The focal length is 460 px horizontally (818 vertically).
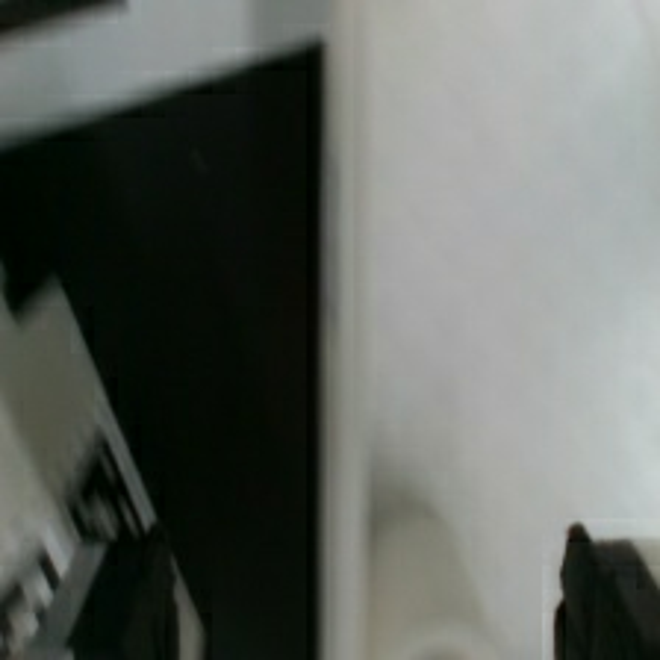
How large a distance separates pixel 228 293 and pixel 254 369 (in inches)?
0.52

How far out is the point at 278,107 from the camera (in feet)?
0.364

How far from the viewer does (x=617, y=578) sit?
0.234ft

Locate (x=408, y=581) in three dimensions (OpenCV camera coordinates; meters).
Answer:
(0.017, 0.034, 0.109)

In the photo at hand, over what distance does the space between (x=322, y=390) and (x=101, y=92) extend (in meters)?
0.066

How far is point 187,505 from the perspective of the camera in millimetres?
127

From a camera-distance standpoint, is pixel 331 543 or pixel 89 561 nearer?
pixel 89 561

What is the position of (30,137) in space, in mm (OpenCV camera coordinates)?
(-71, -25, 109)

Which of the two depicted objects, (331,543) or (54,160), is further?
(331,543)

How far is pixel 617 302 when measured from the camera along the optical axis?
123mm

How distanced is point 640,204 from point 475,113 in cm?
4.6

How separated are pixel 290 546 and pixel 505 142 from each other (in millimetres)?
83

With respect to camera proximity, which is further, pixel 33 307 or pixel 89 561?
pixel 33 307

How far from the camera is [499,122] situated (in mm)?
114

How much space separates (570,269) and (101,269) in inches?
4.66

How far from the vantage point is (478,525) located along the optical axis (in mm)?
131

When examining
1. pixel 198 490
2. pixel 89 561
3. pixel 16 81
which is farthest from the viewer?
pixel 198 490

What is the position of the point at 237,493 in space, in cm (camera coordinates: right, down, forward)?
(-2.7, 2.6, 12.7)

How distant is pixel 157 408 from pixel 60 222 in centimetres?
3.4

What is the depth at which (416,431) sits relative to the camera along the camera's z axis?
0.126m

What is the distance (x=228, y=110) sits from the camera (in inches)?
4.34

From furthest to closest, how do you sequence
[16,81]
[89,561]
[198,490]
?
[198,490] > [16,81] > [89,561]

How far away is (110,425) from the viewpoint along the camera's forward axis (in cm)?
11.9
